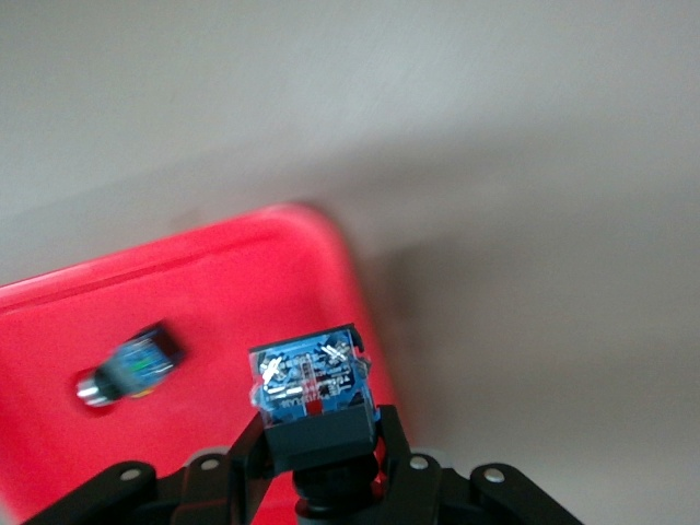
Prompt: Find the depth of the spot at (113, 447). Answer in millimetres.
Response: Approximately 335 mm.

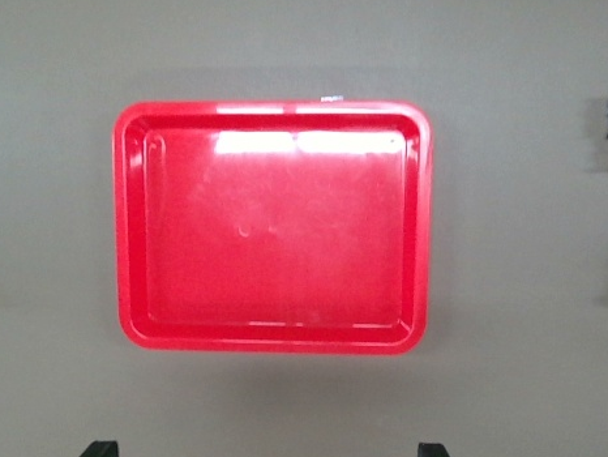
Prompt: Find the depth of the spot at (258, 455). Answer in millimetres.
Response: Approximately 591 mm.

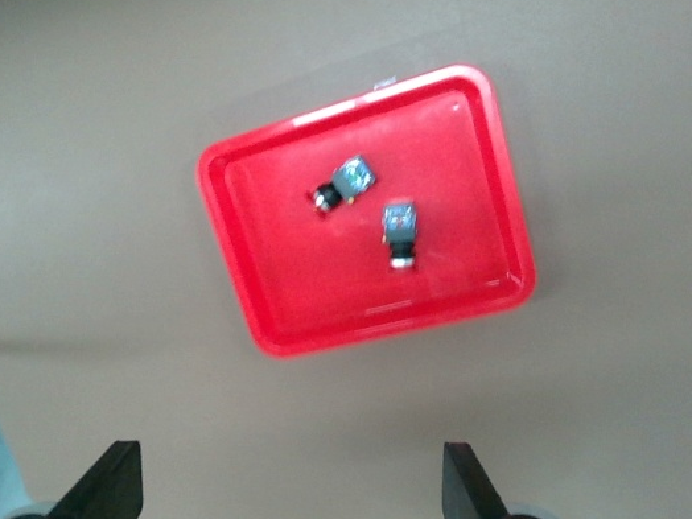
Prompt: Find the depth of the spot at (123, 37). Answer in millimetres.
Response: Approximately 576 mm.

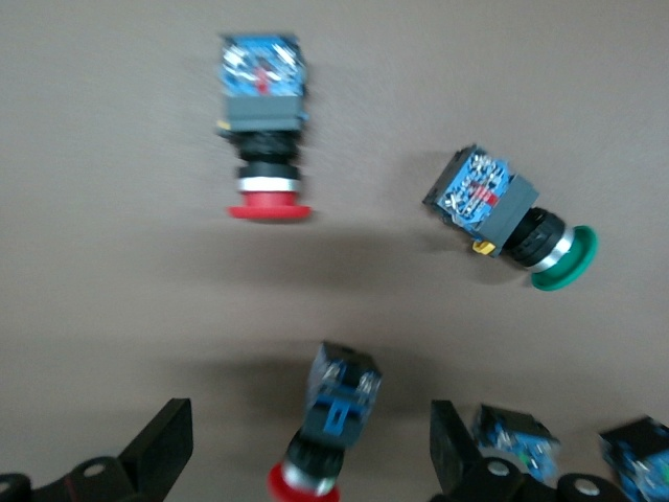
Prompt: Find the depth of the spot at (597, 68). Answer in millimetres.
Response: Approximately 198 mm.

